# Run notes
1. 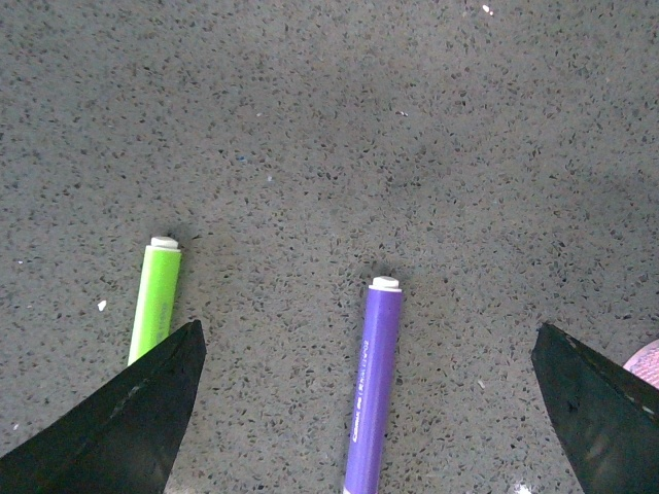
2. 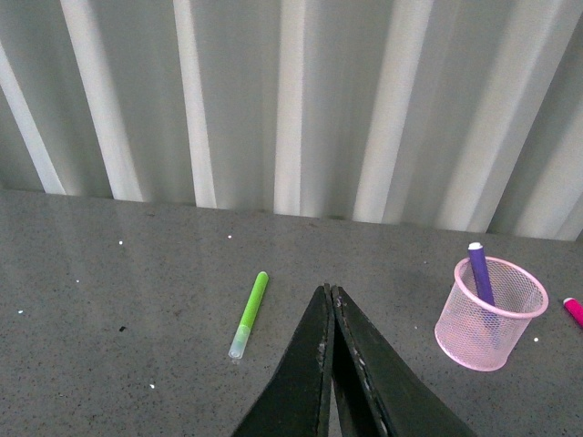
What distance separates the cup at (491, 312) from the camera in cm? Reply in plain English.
About 35.1 cm from the camera.
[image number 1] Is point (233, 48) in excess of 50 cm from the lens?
No
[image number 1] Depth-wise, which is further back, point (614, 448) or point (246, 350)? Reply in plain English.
Point (246, 350) is the more distant one.
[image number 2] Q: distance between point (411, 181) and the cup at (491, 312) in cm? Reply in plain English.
My estimate is 31.5 cm.
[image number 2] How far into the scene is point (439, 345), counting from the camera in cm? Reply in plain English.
It's 42.4 cm away.
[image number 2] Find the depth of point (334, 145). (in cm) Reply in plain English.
Its depth is about 60.1 cm.
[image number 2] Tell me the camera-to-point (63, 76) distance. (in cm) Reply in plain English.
Approximately 58.6 cm.
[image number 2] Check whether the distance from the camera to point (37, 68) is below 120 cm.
Yes
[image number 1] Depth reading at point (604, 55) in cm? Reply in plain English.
About 19.9 cm.
